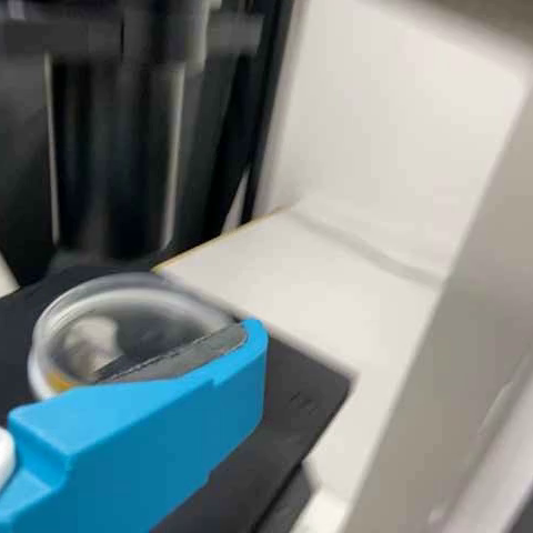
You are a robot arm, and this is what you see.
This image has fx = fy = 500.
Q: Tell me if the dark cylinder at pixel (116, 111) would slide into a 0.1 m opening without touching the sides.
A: Yes.
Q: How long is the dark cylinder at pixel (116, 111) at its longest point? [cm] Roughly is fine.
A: 7 cm.
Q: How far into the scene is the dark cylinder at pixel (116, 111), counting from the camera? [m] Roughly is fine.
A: 0.16 m.
